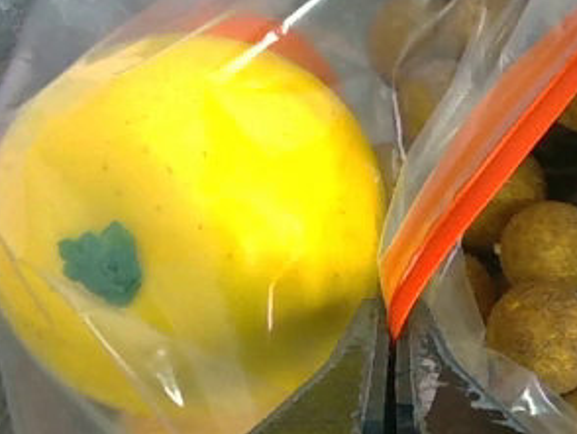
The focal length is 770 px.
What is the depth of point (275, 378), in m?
0.136
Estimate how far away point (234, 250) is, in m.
0.129
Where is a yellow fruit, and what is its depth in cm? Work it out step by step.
Location: (185, 203)
Opposite edges: (179, 42), (189, 405)
Size in the image = √((189 − 179)² + (405 − 42)²) = 363 px
Physical size ≈ 6.6 cm
Distance from the camera = focal length × physical size ÷ size in the image = 770 × 6.6 ÷ 363 = 14.0 cm
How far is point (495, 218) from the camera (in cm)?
16.7
